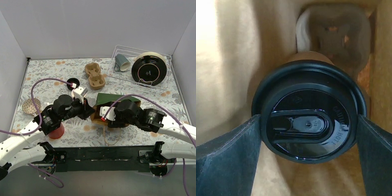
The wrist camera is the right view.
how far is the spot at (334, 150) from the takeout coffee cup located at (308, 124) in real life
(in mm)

26 mm

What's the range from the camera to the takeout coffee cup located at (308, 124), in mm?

131 mm

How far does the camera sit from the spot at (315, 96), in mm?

126 mm

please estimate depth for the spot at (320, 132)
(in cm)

13.2 cm

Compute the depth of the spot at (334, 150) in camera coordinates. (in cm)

13.5 cm

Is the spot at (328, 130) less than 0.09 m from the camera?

No

